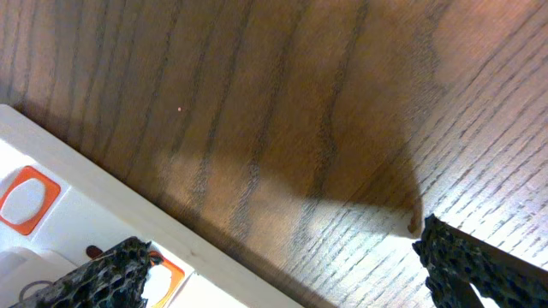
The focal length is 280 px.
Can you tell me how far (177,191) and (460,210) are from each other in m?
0.105

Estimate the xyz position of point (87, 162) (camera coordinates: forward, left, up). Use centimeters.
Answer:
(11.2, 7.5, -0.4)

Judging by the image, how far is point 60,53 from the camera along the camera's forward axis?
10.4 cm

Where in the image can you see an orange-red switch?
[25,198]

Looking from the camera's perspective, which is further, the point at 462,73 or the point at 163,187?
the point at 163,187

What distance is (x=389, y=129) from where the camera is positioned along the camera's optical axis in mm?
92

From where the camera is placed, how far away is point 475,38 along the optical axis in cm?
8.1

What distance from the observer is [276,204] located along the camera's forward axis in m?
0.106

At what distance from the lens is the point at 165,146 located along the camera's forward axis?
107 millimetres

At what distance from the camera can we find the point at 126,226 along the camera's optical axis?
3.92 inches

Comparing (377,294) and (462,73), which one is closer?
(462,73)

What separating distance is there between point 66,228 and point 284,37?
0.332ft

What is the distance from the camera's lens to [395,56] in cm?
8.5

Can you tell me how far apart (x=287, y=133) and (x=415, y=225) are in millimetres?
57

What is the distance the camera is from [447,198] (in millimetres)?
95

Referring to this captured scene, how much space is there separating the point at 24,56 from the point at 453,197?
16.7 centimetres

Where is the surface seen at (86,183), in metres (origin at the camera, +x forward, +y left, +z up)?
(0.104, 0.069, -0.012)
